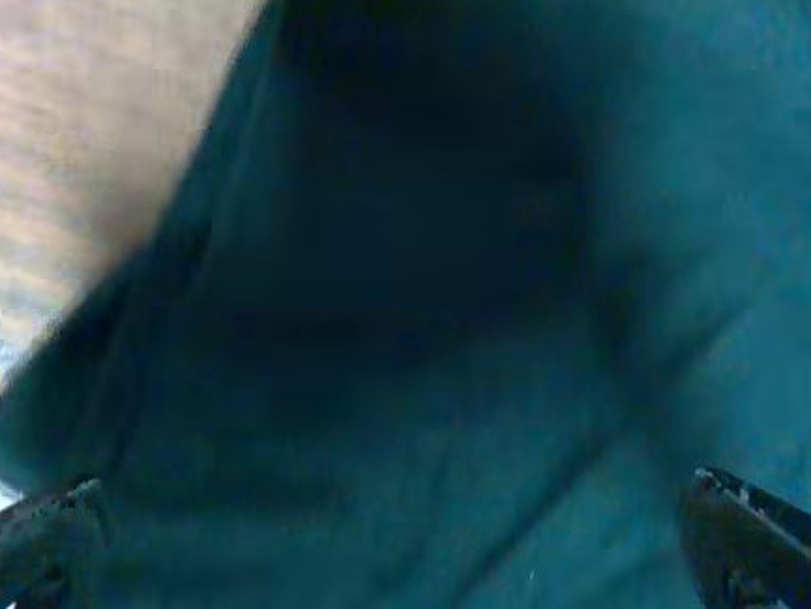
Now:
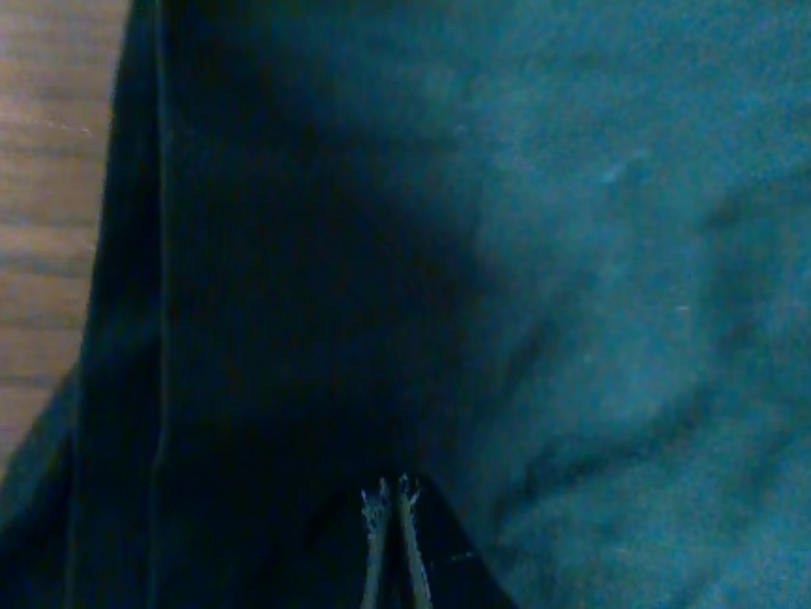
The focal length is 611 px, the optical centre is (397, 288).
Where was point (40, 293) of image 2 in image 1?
[144, 170]
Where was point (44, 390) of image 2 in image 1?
[127, 235]
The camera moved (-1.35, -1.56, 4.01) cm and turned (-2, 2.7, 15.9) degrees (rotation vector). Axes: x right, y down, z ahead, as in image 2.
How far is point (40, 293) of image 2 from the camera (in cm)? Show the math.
Same point in image 1: (144, 170)
Lens distortion: small
Corrected for the turn = (144, 170) rotated by (2, -2.7, -15.9) degrees = (82, 225)
Parallax in y = 225 − 293 = -68 px
Pixels from centre = 225 − 288 = -63 px
Depth = (focal length × move down − pixels from centre × move ahead) ÷ parallax = (611 × (-1.56) − (-63) × 4.01) ÷ (-68) = (-953.16 − (-252.63)) ÷ (-68) = -700.53 ÷ (-68) = 10.3 cm
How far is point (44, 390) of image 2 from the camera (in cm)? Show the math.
Same point in image 1: (127, 235)
Lens distortion: small
Corrected for the turn = (127, 235) rotated by (2, -2.7, -15.9) degrees = (84, 294)
Parallax in y = 294 − 390 = -96 px
Pixels from centre = 294 − 288 = 6 px
Depth = (focal length × move down − pixels from centre × move ahead) ÷ parallax = (611 × (-1.56) − 6 × 4.01) ÷ (-96) = (-953.16 − 24.06) ÷ (-96) = -977.22 ÷ (-96) = 10.2 cm
